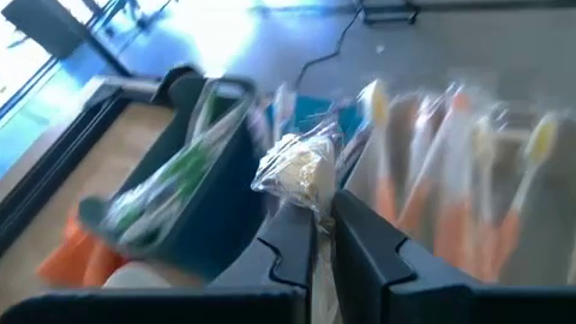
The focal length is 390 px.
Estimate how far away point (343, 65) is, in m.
1.856
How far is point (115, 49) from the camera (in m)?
3.107
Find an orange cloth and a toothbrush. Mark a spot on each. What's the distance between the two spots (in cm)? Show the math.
Orange cloth: at (83, 262), depth ≈ 43.1 cm
Toothbrush: at (539, 148), depth ≈ 23.7 cm
Gap across the image ≈ 40.7 cm
Depth gap = 43.1 - 23.7 = 19.4 cm
Straight-line distance = sqrt(gap across the image^2 + depth gap^2) = sqrt(40.7^2 + 19.4^2) = 45.1 cm
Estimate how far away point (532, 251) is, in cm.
22.7
